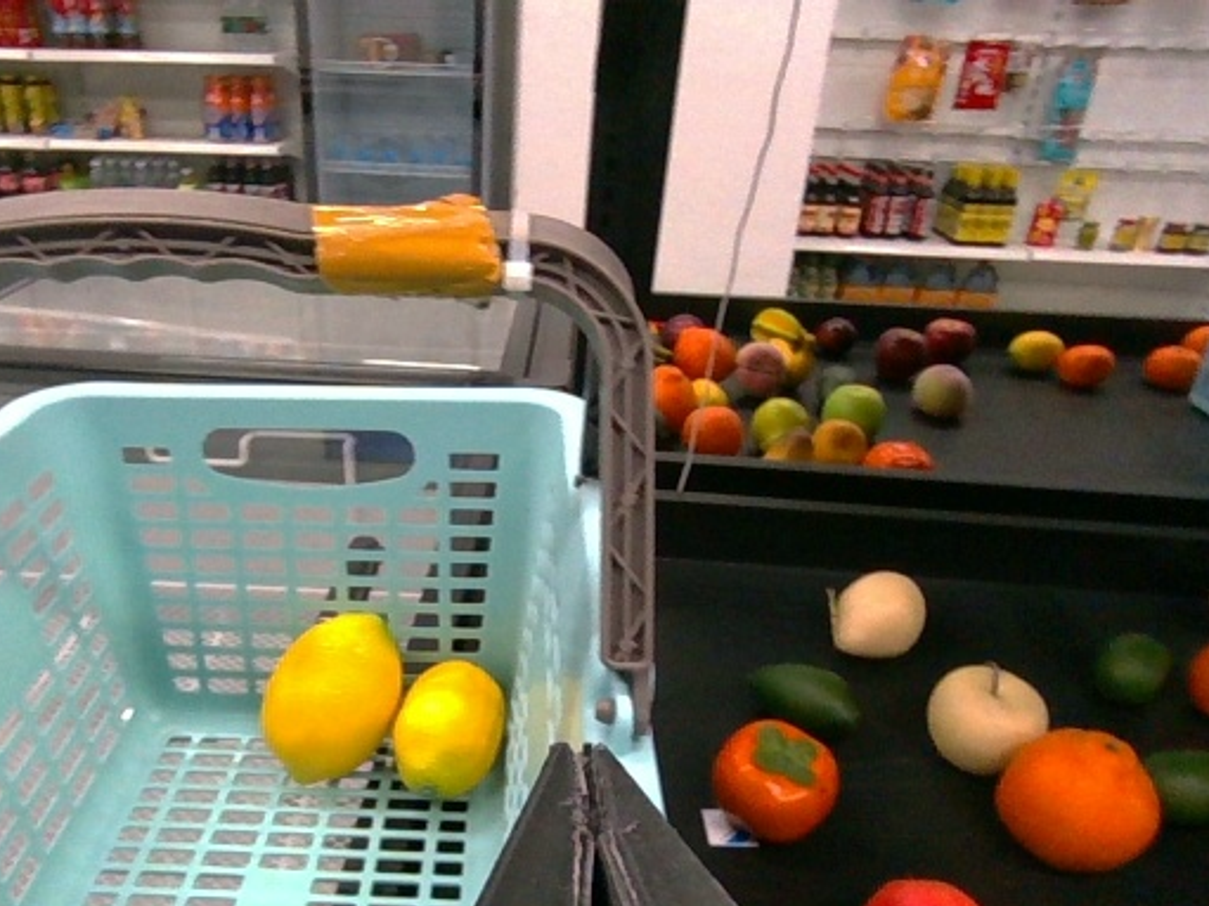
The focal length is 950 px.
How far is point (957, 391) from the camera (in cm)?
137.2
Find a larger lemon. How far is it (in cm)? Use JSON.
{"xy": [332, 696], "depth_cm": 46.0}
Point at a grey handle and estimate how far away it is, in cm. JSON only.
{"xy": [625, 474], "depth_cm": 24.4}
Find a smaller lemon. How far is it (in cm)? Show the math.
Position in the image: (450, 727)
Opposite edges: (440, 796), (457, 660)
Span in the image = √((457 - 440)² + (796 - 660)²) = 137 px
Real span ≈ 7.1 cm
Depth = focal length × real span / span in the image = 950 × 7.1 / 137 = 49.2 cm
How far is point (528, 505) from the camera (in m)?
0.47
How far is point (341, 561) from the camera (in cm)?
49.5
